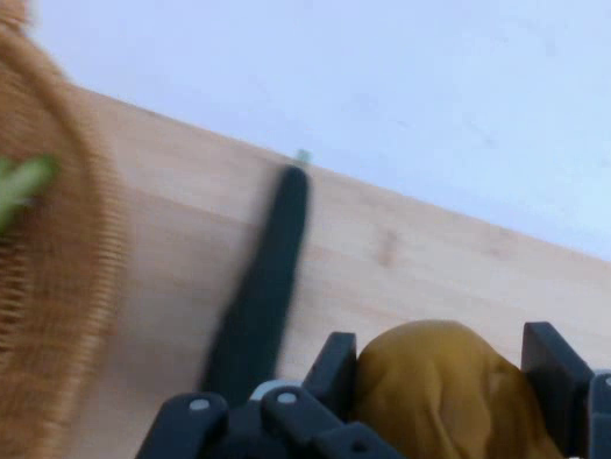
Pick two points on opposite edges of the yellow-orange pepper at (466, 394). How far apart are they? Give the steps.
Actual size ≈ 4.4 cm
Endpoints: (355, 394), (534, 394)
Size in the image = 534 - 355 = 179 px
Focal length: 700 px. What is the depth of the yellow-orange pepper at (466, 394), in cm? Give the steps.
Distance = focal length · actual size / size in the image = 700 · 4.4 / 179 = 17.2 cm
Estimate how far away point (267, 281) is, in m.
0.342
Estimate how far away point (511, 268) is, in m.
0.405
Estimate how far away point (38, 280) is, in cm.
33.9
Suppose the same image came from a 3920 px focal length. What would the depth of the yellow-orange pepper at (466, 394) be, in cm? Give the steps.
Distance = focal length · actual size / size in the image = 3920 · 4.4 / 179 = 96.4 cm
